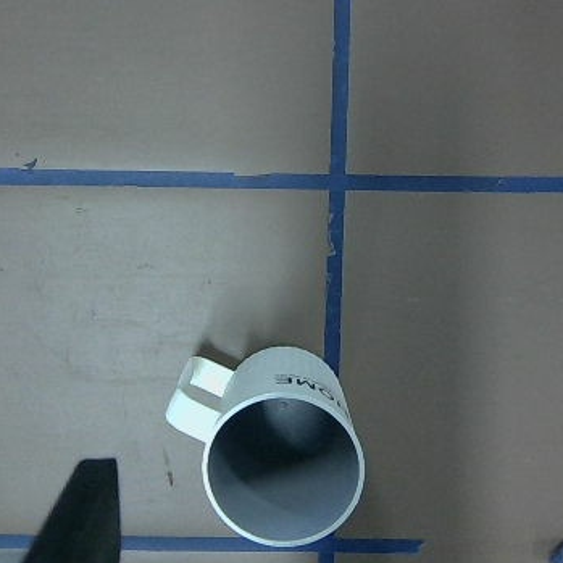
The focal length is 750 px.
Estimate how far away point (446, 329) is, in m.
0.473
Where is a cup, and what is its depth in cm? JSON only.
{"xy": [266, 447], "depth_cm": 47.4}
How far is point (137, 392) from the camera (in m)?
0.476
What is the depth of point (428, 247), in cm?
46.7
